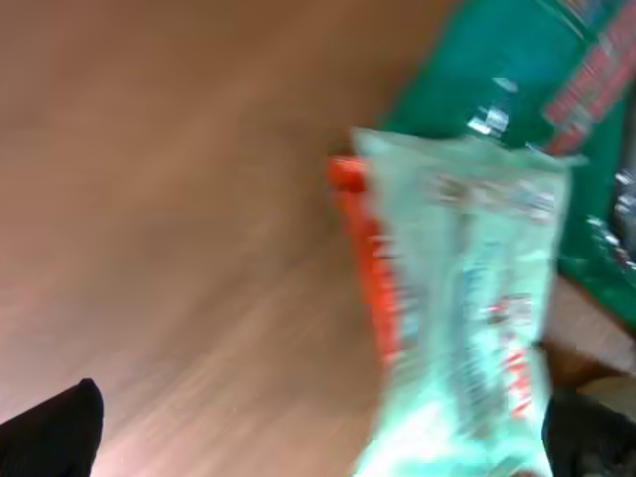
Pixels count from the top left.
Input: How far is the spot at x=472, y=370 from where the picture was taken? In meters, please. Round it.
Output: 0.17m
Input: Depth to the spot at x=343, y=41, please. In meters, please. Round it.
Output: 0.19m
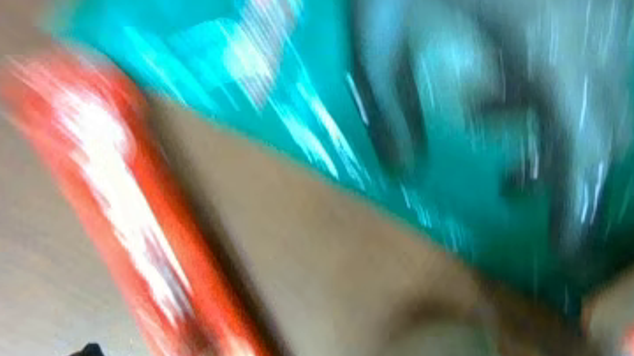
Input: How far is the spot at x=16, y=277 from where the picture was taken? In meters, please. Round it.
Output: 0.19m
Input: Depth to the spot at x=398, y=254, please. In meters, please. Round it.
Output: 0.17m
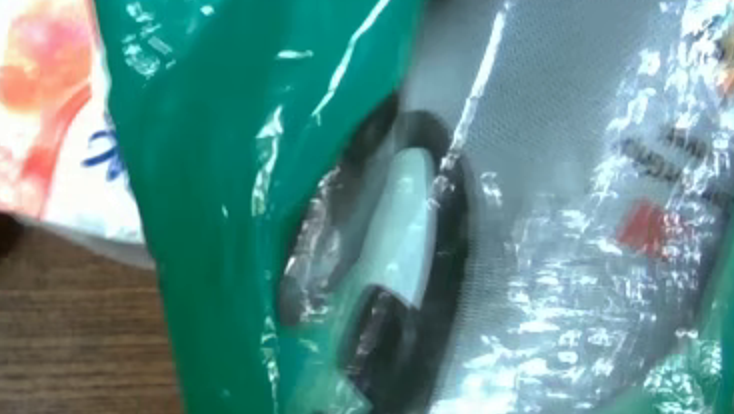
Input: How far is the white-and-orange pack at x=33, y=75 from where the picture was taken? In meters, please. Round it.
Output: 0.08m
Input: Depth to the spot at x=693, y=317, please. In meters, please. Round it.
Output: 0.14m
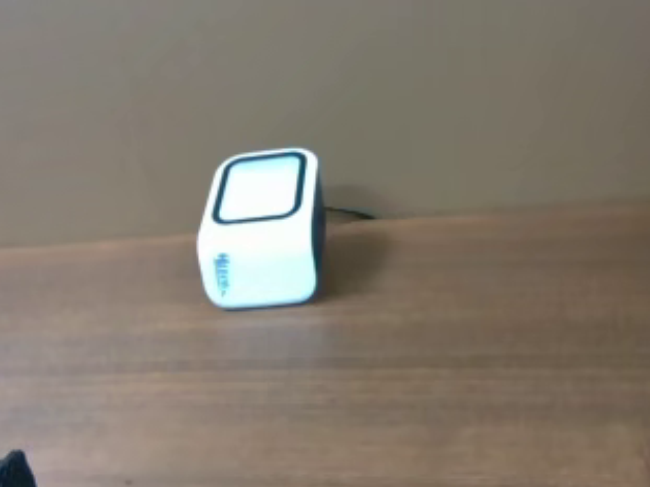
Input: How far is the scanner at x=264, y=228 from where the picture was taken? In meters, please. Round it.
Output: 0.51m
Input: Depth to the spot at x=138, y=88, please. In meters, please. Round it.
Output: 0.63m
